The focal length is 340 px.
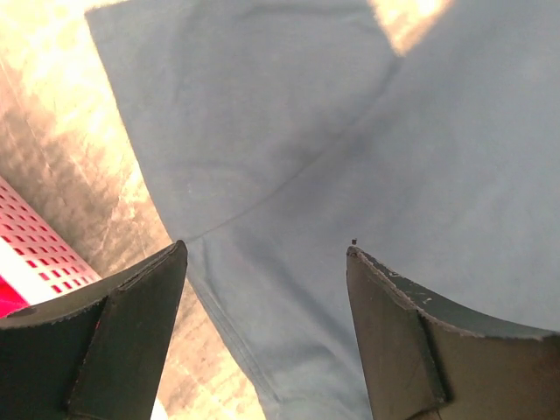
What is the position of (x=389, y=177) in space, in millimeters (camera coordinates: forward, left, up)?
(262, -85, 27)

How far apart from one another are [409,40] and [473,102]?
0.066 m

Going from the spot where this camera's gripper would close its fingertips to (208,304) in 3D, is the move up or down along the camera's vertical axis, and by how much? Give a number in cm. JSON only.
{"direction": "down", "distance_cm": 5.8}

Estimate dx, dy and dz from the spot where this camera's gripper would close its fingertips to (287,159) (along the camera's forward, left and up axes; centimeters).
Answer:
(11.5, -1.3, 5.8)

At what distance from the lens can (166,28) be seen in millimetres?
257

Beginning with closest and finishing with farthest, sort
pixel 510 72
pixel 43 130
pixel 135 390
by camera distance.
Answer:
pixel 135 390, pixel 510 72, pixel 43 130

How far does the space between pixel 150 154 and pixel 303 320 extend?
0.592ft

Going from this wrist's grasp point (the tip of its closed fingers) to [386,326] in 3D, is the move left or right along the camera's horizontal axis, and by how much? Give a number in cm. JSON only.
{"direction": "right", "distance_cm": 3.6}

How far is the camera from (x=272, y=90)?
0.849 ft

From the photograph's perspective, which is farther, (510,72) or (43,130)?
(43,130)

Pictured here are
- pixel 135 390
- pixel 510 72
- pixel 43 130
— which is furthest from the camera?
pixel 43 130

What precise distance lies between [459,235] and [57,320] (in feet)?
0.886

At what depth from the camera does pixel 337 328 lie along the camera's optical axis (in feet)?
0.912

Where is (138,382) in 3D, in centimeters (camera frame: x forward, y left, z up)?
(10.2, 4.2, -5.1)

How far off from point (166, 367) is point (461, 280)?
0.253 meters

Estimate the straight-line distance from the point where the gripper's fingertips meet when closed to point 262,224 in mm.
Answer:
122

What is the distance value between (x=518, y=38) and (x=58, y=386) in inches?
12.78

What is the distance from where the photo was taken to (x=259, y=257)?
0.274 metres

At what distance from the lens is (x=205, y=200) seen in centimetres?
27.1

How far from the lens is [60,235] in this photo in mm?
280

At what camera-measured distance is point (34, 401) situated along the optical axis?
0.063 meters

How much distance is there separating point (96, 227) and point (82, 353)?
232 mm

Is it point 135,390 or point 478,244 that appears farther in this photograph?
point 478,244

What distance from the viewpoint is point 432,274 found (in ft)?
0.882

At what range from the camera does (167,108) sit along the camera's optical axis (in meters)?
0.264

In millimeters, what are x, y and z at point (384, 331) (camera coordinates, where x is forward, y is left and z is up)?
(96, -30, -33)
